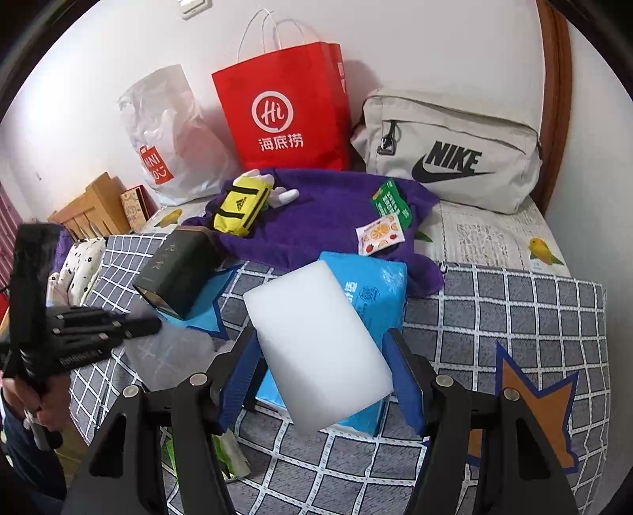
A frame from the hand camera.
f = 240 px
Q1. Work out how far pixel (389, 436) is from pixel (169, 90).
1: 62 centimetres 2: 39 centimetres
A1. 1

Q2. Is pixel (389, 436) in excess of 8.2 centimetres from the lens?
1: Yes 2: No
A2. 1

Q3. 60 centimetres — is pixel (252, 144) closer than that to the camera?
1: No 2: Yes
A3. 2

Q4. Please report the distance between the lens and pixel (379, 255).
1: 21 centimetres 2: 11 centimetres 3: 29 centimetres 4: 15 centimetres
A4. 3

